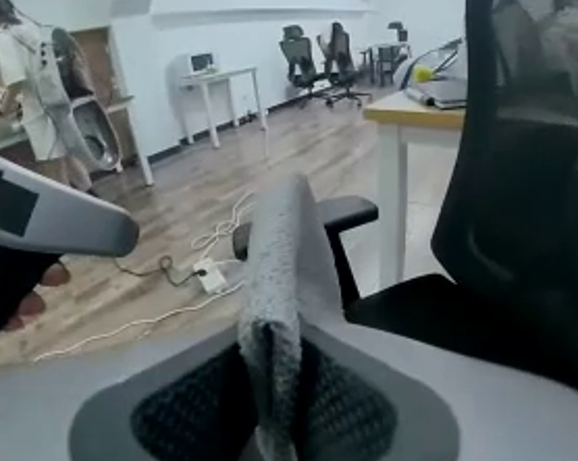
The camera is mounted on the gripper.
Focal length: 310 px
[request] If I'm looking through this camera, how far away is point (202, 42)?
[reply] 2.98 m
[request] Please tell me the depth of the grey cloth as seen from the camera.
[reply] 0.10 m
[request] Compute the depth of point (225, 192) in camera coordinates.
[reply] 2.15 m
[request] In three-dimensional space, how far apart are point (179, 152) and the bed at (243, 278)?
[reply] The camera can't see the bed from here.
